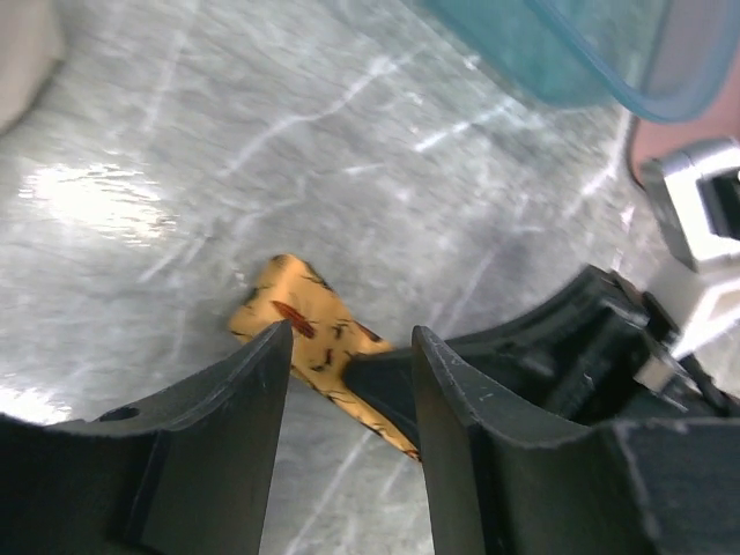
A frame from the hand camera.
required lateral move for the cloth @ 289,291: Left.
